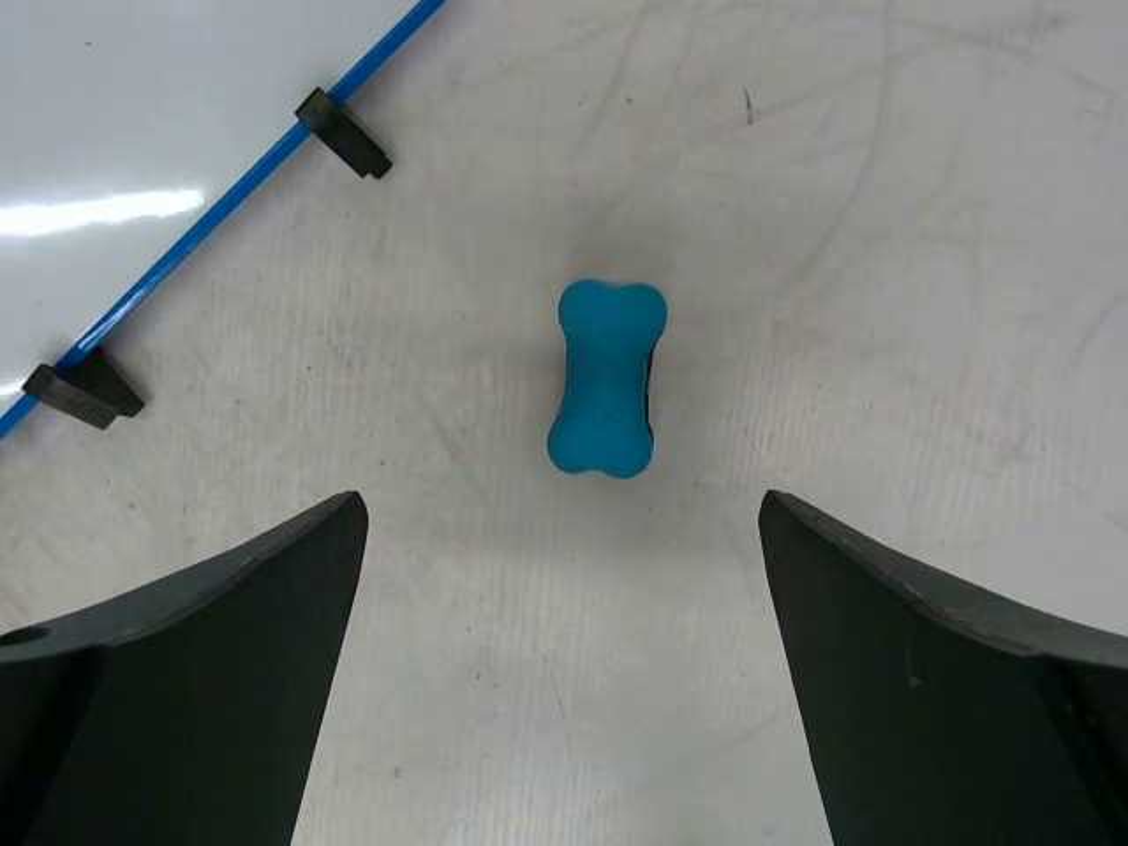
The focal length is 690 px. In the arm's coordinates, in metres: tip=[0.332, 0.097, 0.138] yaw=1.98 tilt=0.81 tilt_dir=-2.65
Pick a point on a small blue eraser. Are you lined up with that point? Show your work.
Small blue eraser: pixel (612, 325)
Where the gripper would land if lowered vertically: (591, 457)
Offset right in the picture ≈ 0.008 m
Offset up in the picture ≈ 0.050 m
Picture right, in the arm's axes = (cos(yaw), sin(yaw)) = (cos(1.98), sin(1.98)) = (-0.398, 0.917)
Picture up, in the arm's axes = (-sin(yaw), cos(yaw)) = (-0.917, -0.398)
Move = offset right · picture right + offset up · picture up = 0.008 · (-0.398, 0.917) + 0.050 · (-0.917, -0.398) = (-0.049, -0.013) m
Goal = tip + move = (0.332, 0.097) + (-0.049, -0.013) = (0.283, 0.084) m
Distance to move = √((-0.049)² + (-0.013)²) = 0.051 m
Lined up (within 0.02 m)? 0.051 ≥ 0.02, so no
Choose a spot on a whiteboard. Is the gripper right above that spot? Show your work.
Whiteboard: pixel (150, 106)
Where the gripper would land if lowered vertically: (591, 457)
Offset right in the picture ≈ -0.159 m
Offset up in the picture ≈ 0.130 m
Picture right, in the arm's axes = (cos(yaw), sin(yaw)) = (cos(1.98), sin(1.98)) = (-0.398, 0.917)
Picture up, in the arm's axes = (-sin(yaw), cos(yaw)) = (-0.917, -0.398)
Move = offset right · picture right + offset up · picture up = -0.159 · (-0.398, 0.917) + 0.130 · (-0.917, -0.398) = (-0.056, -0.198) m
Goal = tip + move = (0.332, 0.097) + (-0.056, -0.198) = (0.276, -0.101) m
Distance to move = √((-0.056)² + (-0.198)²) = 0.206 m
Lined up (within 0.02 m)? 0.206 ≥ 0.02, so no
